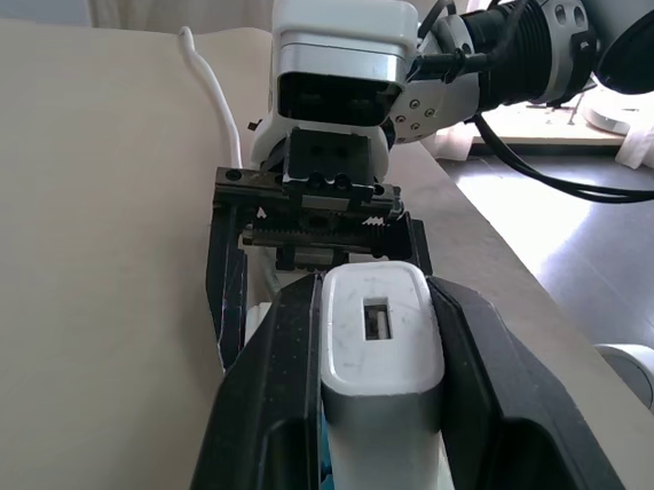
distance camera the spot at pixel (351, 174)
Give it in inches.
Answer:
approx. 6.9 inches
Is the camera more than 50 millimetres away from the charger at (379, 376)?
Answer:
yes
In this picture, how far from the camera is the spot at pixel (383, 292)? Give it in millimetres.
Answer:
approx. 91 millimetres
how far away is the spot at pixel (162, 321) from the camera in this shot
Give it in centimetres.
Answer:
approx. 20.9 centimetres
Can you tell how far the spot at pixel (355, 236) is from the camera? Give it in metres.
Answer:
approx. 0.198 metres
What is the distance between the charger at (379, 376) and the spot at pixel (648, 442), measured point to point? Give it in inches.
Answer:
approx. 6.5 inches
